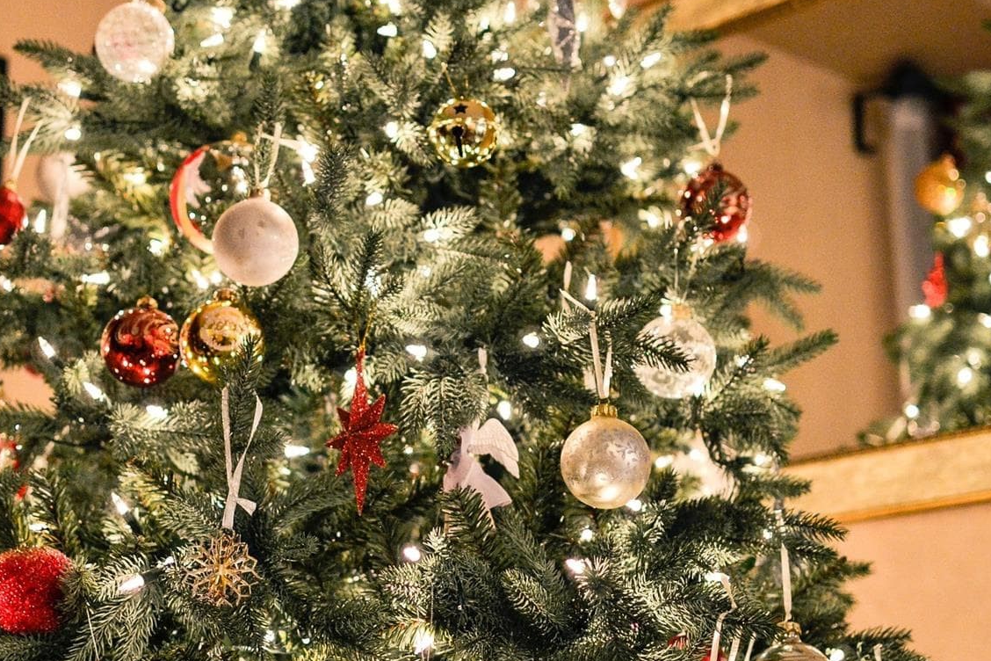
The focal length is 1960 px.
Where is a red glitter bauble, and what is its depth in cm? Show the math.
Position in the image: (25, 589)
Edges: (1, 627), (53, 548)
Size in pixels = sqrt((53 - 1)**2 + (627 - 548)**2) = 95 px
Real size ~ 7.9 cm
Depth = focal length * real size / size in pixels = 1960 * 7.9 / 95 = 163.0 cm
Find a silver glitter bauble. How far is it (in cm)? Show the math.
Position in the image: (605, 460)
Edges: (599, 405), (611, 507)
Size in pixels = sqrt((611 - 599)**2 + (507 - 405)**2) = 103 px
Real size ~ 8.7 cm
Depth = focal length * real size / size in pixels = 1960 * 8.7 / 103 = 165.6 cm
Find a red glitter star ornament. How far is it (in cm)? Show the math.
Position in the image: (362, 436)
Edges: (358, 511), (363, 352)
Size in pixels = sqrt((363 - 358)**2 + (511 - 352)**2) = 159 px
Real size ~ 13.5 cm
Depth = focal length * real size / size in pixels = 1960 * 13.5 / 159 = 166.4 cm
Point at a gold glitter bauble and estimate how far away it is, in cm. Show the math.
Position in the image: (219, 336)
Edges: (191, 371), (241, 303)
Size in pixels = sqrt((241 - 191)**2 + (371 - 303)**2) = 84 px
Real size ~ 7.5 cm
Depth = focal length * real size / size in pixels = 1960 * 7.5 / 84 = 175.0 cm
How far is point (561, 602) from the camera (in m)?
1.629
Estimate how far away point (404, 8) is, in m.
2.004
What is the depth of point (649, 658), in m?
1.599
